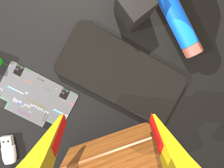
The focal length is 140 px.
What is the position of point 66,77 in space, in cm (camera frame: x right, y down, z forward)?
(-5.1, -0.7, 15.3)

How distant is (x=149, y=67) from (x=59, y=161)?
15.5cm

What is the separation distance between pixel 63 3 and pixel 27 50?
0.07 m

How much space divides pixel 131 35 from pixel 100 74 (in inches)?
2.36

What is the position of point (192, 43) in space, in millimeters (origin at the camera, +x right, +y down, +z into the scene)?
(86, -43, 146)

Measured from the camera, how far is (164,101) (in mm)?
158

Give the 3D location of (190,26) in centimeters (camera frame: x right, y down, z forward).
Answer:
(8.3, -6.1, 14.6)

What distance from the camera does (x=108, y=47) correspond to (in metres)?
0.15

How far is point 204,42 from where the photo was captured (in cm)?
16.5

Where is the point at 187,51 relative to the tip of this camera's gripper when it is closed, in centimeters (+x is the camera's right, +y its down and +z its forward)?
(8.6, -6.6, 3.1)

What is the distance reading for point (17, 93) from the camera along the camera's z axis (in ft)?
0.52

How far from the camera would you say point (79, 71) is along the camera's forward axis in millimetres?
153

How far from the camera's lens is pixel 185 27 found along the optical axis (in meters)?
0.14

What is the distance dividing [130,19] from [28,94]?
0.14 meters

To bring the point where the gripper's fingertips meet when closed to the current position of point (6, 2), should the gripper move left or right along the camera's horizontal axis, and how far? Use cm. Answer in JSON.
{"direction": "left", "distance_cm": 11.4}

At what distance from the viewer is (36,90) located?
0.16m

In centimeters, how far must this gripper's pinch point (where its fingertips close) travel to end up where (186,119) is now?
10.8

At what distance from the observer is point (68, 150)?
0.16 metres

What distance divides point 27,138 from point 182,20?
0.719 ft

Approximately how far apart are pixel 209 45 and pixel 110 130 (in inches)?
6.25

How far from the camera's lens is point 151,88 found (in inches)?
6.18

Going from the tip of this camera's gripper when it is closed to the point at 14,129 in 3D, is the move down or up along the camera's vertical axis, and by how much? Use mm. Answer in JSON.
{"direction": "down", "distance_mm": 24}
